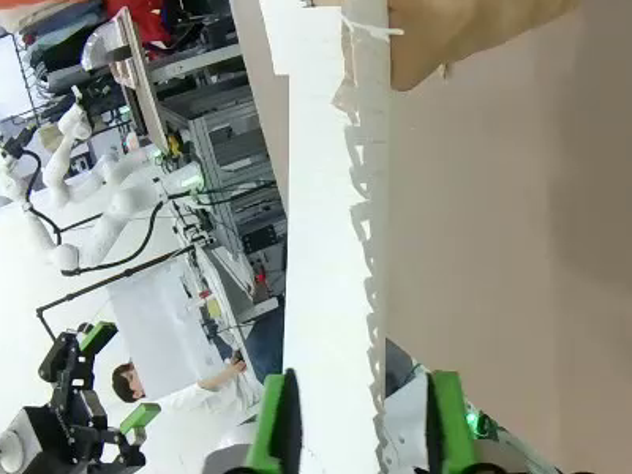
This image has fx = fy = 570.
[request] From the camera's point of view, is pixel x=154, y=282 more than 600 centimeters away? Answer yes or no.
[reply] No
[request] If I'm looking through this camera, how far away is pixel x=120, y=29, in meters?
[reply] 1.955
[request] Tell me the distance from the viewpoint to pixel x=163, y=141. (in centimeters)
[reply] 212.0
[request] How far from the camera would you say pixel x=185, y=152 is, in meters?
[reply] 2.414
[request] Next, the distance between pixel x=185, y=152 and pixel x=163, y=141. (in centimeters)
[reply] 29.5
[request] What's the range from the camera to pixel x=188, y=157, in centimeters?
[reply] 240.5
